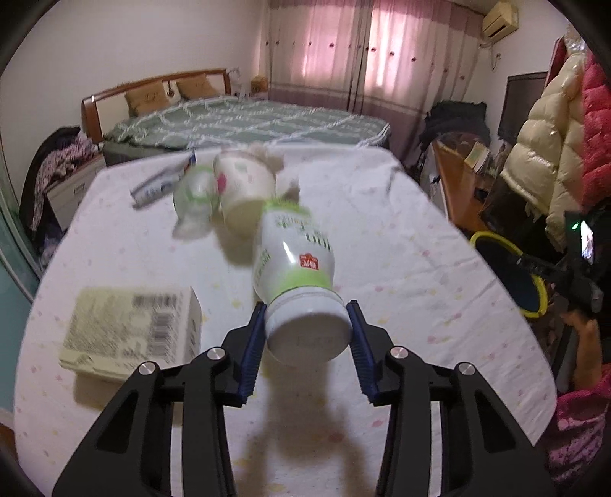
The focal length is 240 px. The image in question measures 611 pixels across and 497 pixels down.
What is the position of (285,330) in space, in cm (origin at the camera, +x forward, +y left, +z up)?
(9.7, 0.8, -3.4)

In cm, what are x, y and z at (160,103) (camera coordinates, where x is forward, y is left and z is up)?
(159.9, 136.9, 142.0)

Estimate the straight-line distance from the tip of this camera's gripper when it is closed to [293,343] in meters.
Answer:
0.032

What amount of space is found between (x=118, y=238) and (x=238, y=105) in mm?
2414

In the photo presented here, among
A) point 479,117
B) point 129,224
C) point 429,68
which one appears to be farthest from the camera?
point 429,68

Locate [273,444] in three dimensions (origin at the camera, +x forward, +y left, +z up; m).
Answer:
(0.109, 0.019, -0.120)

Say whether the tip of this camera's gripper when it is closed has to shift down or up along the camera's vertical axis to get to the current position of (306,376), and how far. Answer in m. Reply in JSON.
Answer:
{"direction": "down", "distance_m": 0.051}

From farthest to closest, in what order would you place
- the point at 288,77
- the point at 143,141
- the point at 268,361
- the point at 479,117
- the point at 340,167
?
1. the point at 288,77
2. the point at 479,117
3. the point at 143,141
4. the point at 340,167
5. the point at 268,361

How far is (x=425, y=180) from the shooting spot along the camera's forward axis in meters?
1.668

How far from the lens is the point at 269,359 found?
15.4cm

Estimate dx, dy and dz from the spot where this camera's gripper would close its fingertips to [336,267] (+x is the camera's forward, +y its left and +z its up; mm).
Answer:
(98, -32, 20)

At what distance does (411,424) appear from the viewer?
45 mm

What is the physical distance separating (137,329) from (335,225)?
0.754ft

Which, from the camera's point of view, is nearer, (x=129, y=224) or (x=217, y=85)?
(x=129, y=224)

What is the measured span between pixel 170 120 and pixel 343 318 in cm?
208.9

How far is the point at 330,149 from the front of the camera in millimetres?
431

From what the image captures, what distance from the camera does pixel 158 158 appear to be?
0.352 m

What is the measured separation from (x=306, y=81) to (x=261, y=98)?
736 mm

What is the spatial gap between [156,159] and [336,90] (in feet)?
9.792

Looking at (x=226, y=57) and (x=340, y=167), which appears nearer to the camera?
(x=340, y=167)

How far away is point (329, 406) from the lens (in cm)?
13.2

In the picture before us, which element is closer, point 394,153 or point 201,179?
point 201,179

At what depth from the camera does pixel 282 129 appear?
127.2 cm

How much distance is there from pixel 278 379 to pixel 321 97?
3313mm

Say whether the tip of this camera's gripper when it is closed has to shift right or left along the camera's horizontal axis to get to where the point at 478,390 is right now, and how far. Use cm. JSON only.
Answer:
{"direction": "right", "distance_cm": 5.7}

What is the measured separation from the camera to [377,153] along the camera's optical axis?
456mm

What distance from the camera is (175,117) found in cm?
152.4
